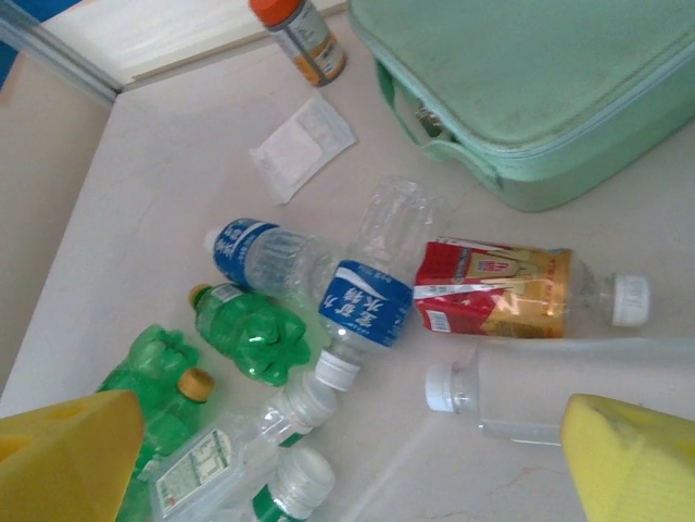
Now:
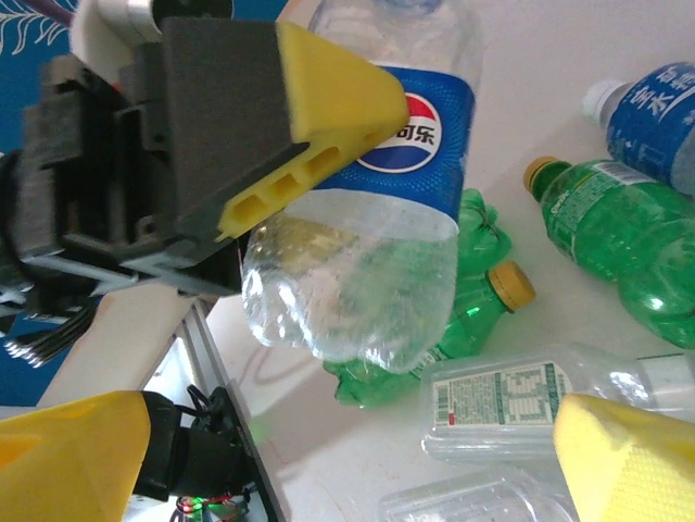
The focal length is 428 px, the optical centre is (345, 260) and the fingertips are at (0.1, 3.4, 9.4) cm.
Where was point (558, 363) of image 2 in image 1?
[219, 428]
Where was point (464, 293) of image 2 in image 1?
[173, 399]
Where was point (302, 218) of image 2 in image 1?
out of view
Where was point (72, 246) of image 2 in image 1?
out of view
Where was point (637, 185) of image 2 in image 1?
[231, 299]
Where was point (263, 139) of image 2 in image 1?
out of view
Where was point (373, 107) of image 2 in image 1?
out of view
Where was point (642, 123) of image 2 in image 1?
[225, 261]
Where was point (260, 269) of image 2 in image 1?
out of view
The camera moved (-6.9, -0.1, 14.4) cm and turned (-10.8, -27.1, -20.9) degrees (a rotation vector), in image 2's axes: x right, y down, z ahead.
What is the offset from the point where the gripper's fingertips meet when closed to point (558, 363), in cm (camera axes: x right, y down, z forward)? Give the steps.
In image 1: (219, 428)
Lens distortion: small
Without the rotation = (219, 428) rotated by (10.8, 27.1, 20.9) degrees = (390, 320)
Disparity in x = 390 - 558 = -168 px
Pixels from centre = 390 - 345 = 45 px
Depth = (focal length × move right - pixels from centre × move ahead) / disparity = (428 × (-6.9) - 45 × 14.4) / (-168) = (-2953.2 - 648) / (-168) = -3601.2 / (-168) = 21.4 cm
Right of the camera ≈ 10.8 cm
Down from the camera ≈ 5.2 cm
From the fingertips = (right, down, depth) - fingertips = (10.8, 5.2, 21.4) - (0.1, 3.4, 9.4) = (10.7, 1.8, 12.0) cm
If I closed now, would that point be between the fingertips? no
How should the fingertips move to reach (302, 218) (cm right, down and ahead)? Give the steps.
In image 1: out of view, so can't triangulate
Estimated depth ≈ 11.8 cm
Right of the camera = (x - centre x) × depth / focal length = (302 - 345) × 11.8 / 428 = -1.2 cm
Down from the camera = (y - centre y) × depth / focal length = (218 - 260) × 11.8 / 428 = -1.2 cm
From the fingertips = (right, down, depth) - fingertips = (-1.2, -1.2, 11.8) - (0.1, 3.4, 9.4) = (-1.3, -4.6, 2.4) cm
If I closed now, would that point be between the fingertips? no
